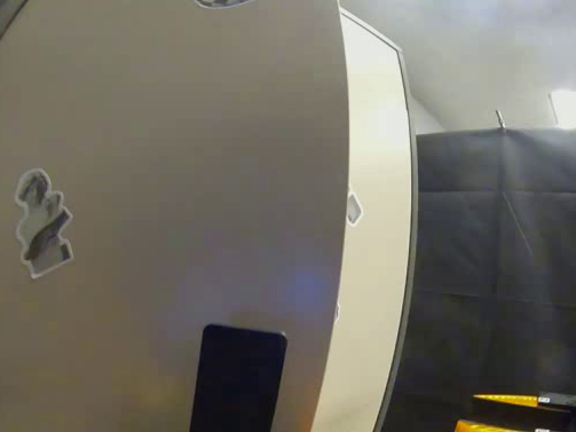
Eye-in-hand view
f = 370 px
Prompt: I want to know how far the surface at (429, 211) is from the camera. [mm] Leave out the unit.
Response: 1231

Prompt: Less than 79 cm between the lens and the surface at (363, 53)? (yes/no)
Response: Yes.

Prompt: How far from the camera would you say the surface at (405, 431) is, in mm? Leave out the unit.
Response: 989

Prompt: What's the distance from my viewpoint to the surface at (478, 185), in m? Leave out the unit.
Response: 1.138

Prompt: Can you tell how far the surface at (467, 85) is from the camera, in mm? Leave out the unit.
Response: 2442

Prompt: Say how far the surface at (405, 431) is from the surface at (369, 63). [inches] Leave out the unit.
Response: 46.6

